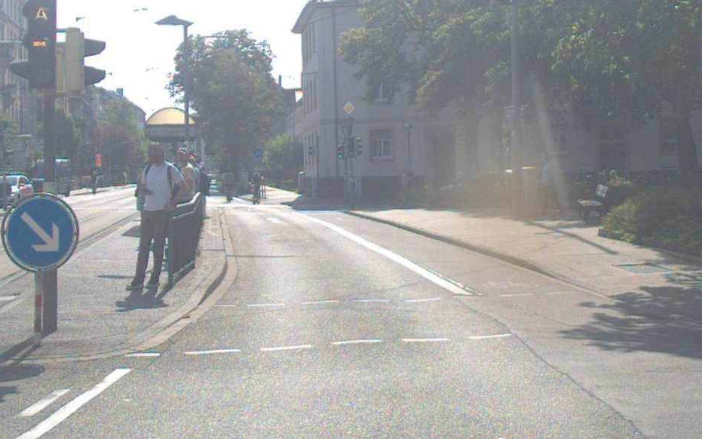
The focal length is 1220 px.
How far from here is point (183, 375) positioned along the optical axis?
9524mm

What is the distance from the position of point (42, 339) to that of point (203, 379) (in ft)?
7.31

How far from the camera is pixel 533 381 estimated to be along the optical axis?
29.5 feet

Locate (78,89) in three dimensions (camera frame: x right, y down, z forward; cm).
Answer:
(-260, -119, 1164)

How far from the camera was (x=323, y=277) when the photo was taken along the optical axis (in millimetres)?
18263

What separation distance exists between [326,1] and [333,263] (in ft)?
156

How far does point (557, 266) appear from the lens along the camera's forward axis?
19434 mm

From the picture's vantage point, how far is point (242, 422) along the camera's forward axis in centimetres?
762

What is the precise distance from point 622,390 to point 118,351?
4.46 m

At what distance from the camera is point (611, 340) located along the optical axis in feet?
37.4

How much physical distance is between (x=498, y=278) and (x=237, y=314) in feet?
19.9

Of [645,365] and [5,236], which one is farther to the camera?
[5,236]

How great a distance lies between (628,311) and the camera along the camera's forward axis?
1405 centimetres

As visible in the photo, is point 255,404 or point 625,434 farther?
point 255,404

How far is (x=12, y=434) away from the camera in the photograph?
24.1ft

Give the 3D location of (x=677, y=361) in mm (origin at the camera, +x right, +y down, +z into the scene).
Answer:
(2608, 1083, 9752)

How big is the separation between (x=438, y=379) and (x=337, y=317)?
159 inches

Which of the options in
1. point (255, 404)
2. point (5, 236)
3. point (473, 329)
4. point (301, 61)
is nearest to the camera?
point (255, 404)

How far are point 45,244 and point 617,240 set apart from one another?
14584 mm

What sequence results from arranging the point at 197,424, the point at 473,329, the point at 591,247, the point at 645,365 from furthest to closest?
the point at 591,247 > the point at 473,329 > the point at 645,365 > the point at 197,424

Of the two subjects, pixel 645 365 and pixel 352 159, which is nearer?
pixel 645 365

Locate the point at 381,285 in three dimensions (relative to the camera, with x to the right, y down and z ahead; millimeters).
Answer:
(433, 889, 17223)

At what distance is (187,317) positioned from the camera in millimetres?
13049
